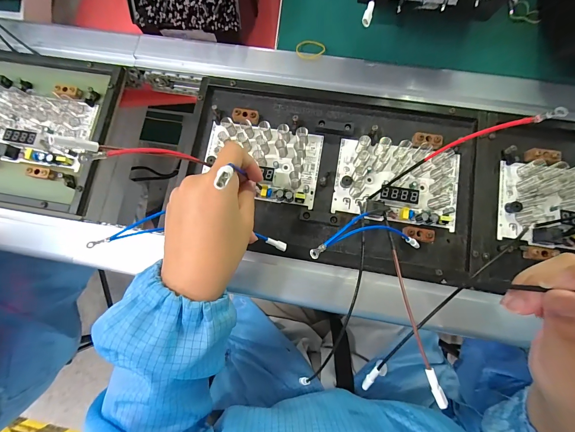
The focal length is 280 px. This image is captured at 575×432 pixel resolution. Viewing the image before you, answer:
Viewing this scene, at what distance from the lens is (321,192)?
1.073 feet

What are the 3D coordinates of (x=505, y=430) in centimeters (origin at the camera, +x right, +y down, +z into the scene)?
(19.4, 19.1, 24.8)

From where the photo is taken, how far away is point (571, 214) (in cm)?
28.9

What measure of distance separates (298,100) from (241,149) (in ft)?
0.518

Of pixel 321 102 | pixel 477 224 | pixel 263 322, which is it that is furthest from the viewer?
pixel 263 322

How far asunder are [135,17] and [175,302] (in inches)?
15.94

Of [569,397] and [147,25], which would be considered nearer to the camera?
[569,397]

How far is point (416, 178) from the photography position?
0.324 meters

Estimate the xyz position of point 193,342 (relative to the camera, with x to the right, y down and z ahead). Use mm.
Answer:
(-68, 91, 202)

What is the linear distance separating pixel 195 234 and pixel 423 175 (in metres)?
0.264

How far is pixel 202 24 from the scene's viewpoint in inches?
14.65

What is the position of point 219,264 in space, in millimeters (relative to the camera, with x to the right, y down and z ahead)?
(-51, 36, 208)

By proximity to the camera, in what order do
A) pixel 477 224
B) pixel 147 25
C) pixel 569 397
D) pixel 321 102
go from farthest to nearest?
pixel 147 25
pixel 321 102
pixel 477 224
pixel 569 397

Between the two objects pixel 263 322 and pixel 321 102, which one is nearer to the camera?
pixel 321 102

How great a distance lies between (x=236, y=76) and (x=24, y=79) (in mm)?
281

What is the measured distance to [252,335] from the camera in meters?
0.463

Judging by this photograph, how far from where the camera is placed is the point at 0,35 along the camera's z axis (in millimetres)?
370

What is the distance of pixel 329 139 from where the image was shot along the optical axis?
0.339 metres

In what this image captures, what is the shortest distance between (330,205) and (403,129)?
0.433ft

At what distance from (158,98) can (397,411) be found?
63.1 centimetres

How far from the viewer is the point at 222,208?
0.204 meters

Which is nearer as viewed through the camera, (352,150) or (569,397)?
(569,397)

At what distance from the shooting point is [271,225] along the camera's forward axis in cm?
32.1
